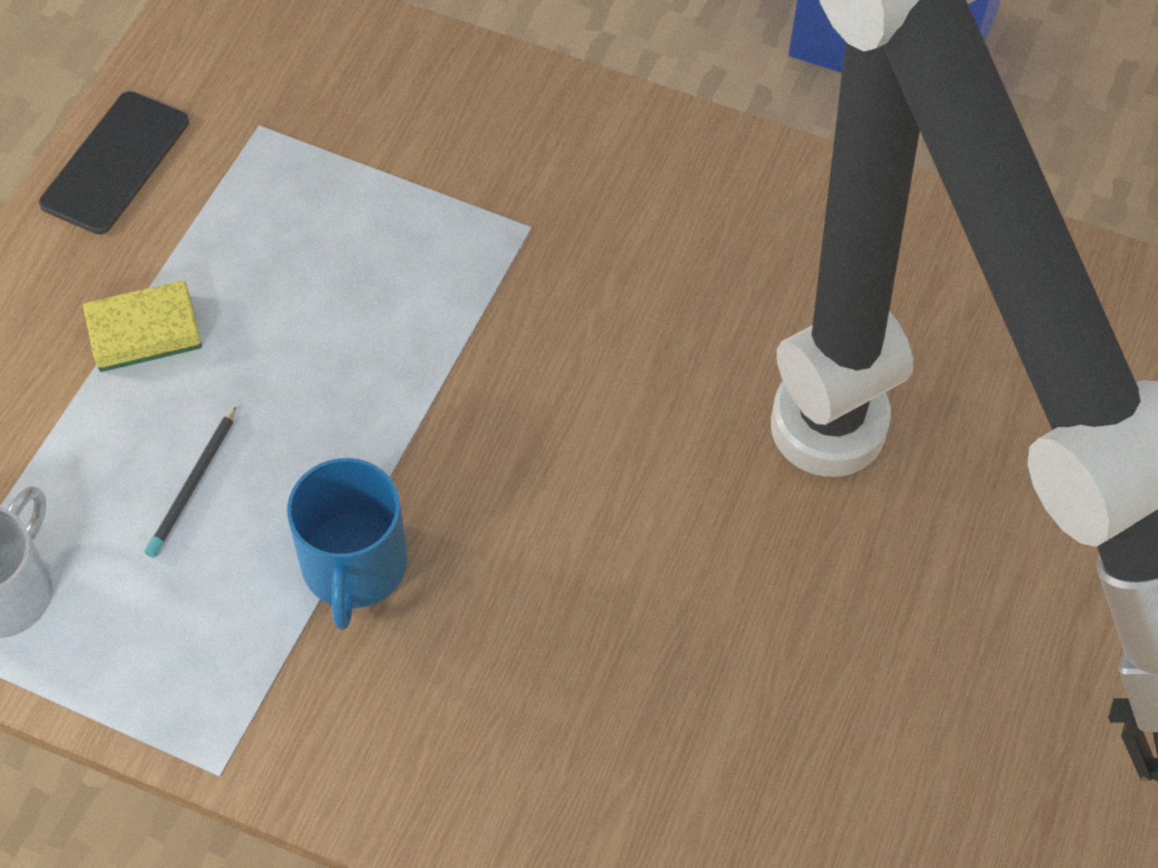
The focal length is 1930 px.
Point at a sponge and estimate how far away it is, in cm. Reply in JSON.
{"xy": [142, 326], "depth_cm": 161.4}
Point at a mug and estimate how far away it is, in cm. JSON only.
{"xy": [33, 572], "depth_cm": 146.7}
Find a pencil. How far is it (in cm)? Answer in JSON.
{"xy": [189, 485], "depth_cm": 155.7}
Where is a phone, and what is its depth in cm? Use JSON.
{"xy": [114, 162], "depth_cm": 172.4}
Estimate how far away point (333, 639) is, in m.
1.504
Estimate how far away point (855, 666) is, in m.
1.498
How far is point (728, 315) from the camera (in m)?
1.660
